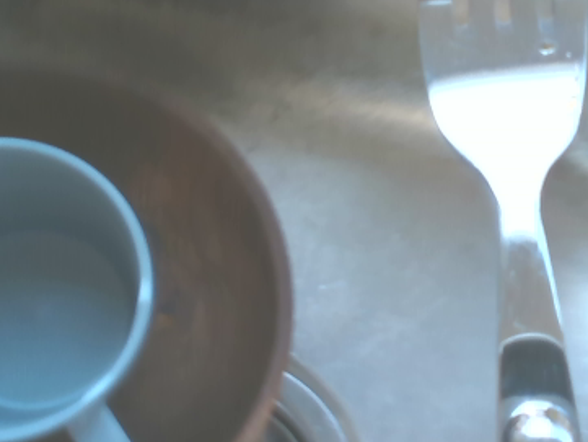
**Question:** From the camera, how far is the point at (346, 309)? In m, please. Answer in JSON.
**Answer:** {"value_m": 0.379}

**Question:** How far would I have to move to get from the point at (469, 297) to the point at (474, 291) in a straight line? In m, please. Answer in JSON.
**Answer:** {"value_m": 0.003}

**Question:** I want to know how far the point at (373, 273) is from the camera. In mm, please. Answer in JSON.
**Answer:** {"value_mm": 383}

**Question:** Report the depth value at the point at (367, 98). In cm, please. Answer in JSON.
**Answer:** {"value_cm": 40.0}

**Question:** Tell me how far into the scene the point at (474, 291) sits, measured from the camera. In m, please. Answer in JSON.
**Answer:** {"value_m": 0.382}

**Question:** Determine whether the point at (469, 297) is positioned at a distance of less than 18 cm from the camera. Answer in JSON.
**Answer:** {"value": false}

